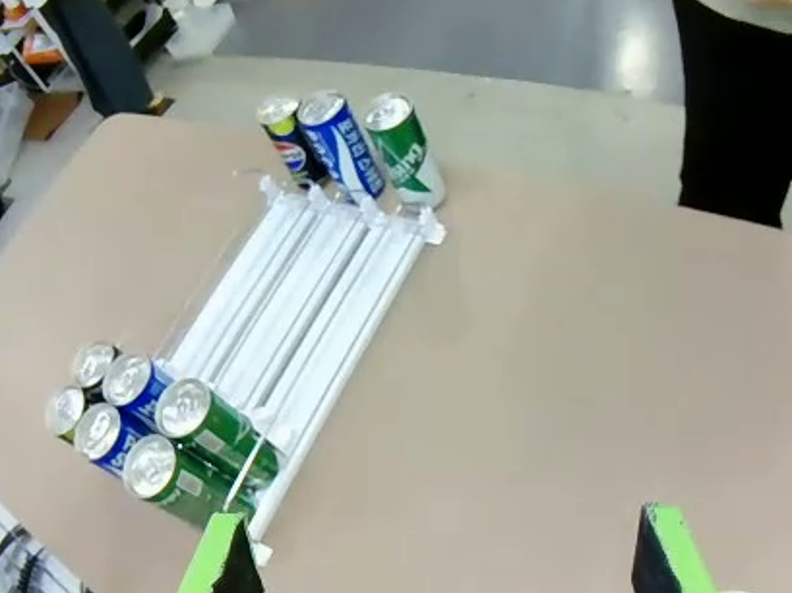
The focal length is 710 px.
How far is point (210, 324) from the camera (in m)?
0.74
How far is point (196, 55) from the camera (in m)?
2.80
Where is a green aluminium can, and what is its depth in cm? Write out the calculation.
Location: (394, 128)
Opposite edges: (384, 162), (426, 142)
Apparent span = sqrt((426 - 384)^2 + (162 - 142)^2) = 47 px
Physical span: about 4.6 cm
Depth = focal length * physical span / apparent span = 710 * 4.6 / 47 = 69.5 cm
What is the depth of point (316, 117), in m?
0.69
